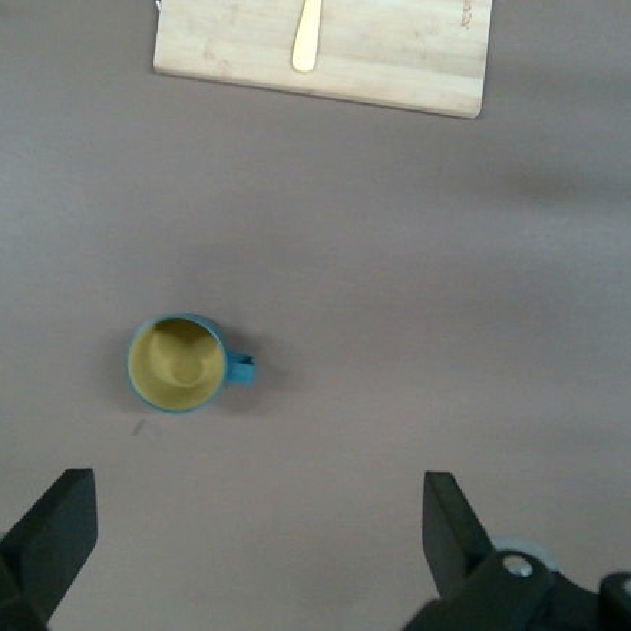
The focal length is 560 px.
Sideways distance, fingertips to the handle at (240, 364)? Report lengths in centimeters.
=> Left by 3.7 cm.
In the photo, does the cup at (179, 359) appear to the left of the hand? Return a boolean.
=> True
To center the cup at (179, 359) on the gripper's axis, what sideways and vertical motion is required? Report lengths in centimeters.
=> Left by 10.1 cm, down by 3.4 cm.
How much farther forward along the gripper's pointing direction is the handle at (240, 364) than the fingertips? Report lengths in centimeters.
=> 31.2 cm.
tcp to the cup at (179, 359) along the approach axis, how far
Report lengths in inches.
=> 14.6 in.
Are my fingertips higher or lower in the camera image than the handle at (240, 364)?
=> Lower.
